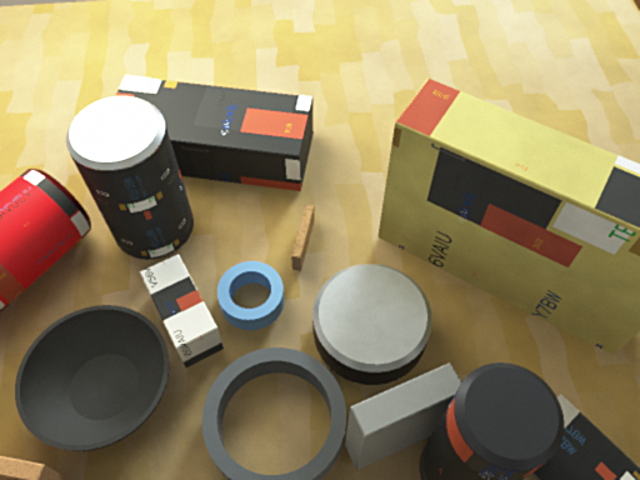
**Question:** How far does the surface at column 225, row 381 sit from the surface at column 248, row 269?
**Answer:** Roughly 0.092 metres

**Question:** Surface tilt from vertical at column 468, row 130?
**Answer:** Roughly 90°

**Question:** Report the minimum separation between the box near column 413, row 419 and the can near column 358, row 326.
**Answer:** Roughly 0.025 metres

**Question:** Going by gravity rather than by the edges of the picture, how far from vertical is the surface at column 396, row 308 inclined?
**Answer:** Roughly 90°

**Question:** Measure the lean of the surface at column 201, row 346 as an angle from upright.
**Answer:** Roughly 0°

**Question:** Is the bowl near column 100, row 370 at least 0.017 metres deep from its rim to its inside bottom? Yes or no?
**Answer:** Yes

